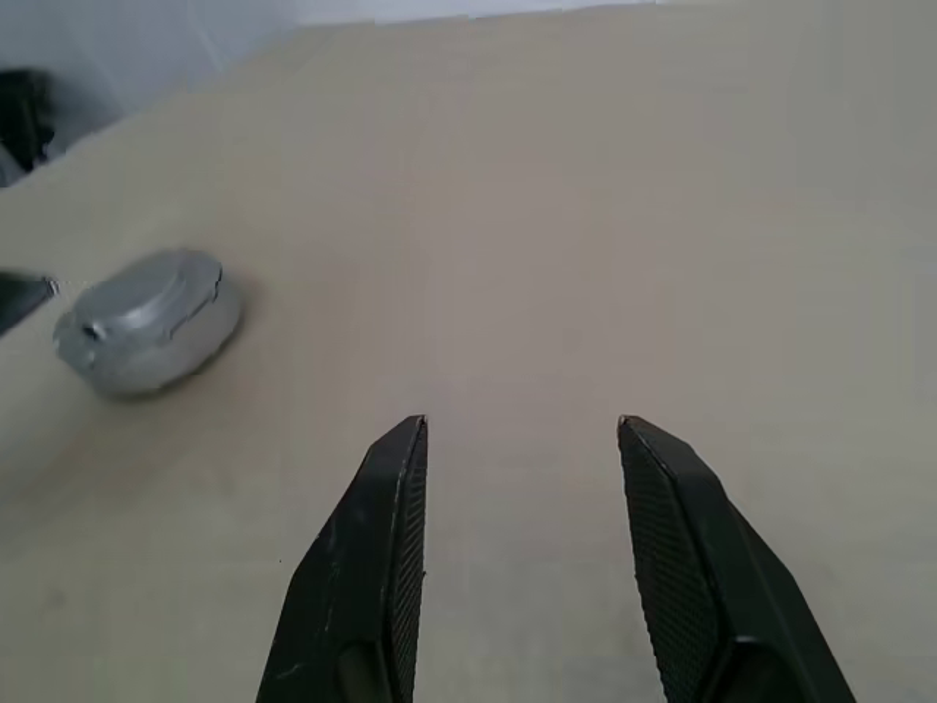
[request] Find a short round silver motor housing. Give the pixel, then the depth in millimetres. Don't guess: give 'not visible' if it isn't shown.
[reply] <145, 340>, 271 millimeters
